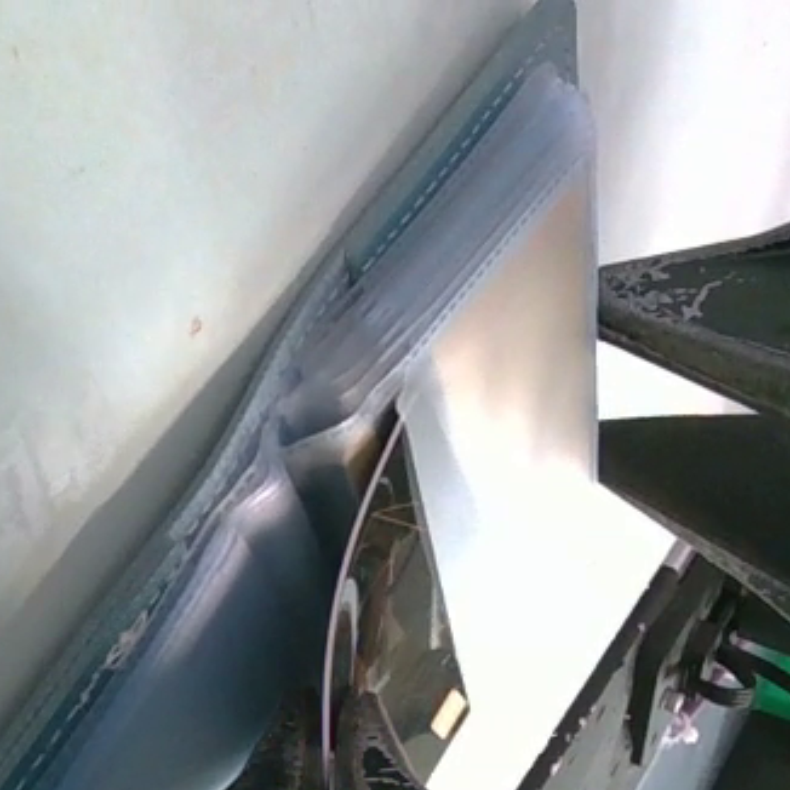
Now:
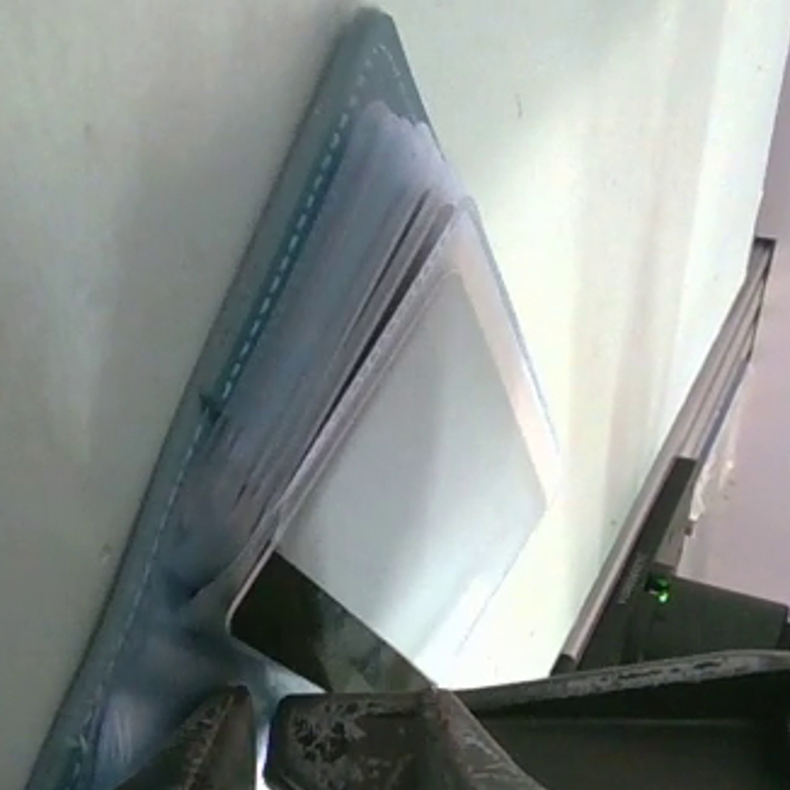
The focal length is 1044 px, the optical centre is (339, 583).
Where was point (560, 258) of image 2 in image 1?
[695, 122]
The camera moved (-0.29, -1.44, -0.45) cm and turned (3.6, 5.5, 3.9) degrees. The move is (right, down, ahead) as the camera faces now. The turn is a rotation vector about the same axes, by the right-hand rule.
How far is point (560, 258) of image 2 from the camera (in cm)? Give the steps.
Match in image 1: (695, 122)
Lens distortion: small
Without the rotation = (695, 122) rotated by (-3.6, -5.5, -3.9) degrees = (551, 191)
Parallax in y = 191 - 258 = -67 px
Pixels from centre = 191 - 583 = -392 px
Depth = (focal length * move down - pixels from centre * move ahead) / parallax = (1044 * (-1.44) - (-392) * (-0.45)) / (-67) = (-1503.36 - 176.4) / (-67) = -1679.76 / (-67) = 25.1 cm
